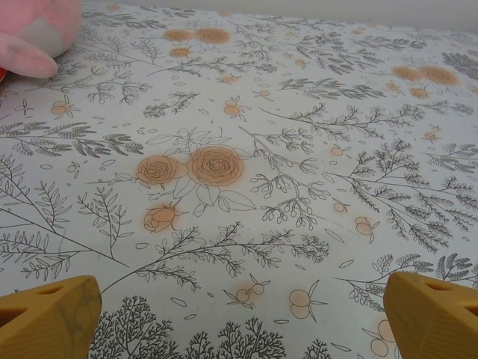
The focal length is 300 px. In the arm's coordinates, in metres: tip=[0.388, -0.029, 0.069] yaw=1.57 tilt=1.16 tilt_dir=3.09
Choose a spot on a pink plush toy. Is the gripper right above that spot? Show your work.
Pink plush toy: at (33, 34)
Going straight down, the gripper lands at: (228, 338)
Error right in the picture ≈ -0.157 m
Error up in the picture ≈ 0.196 m
Picture right, in the arm's axes = (cos(yaw), sin(yaw)) = (cos(1.57), sin(1.57)) = (0.001, 1.000)
Picture up, in the arm's axes = (-sin(yaw), cos(yaw)) = (-1.000, 0.001)
Move = error right × picture right + error up × picture up = -0.157 × (0.001, 1.000) + 0.196 × (-1.000, 0.001) = (-0.196, -0.157) m
New position = tip + move = (0.388, -0.029) + (-0.196, -0.157) = (0.192, -0.186) m
Distance to move = √((-0.196)² + (-0.157)²) = 0.251 m
Lined up (within 0.02 m)? 0.251 ≥ 0.02, so no
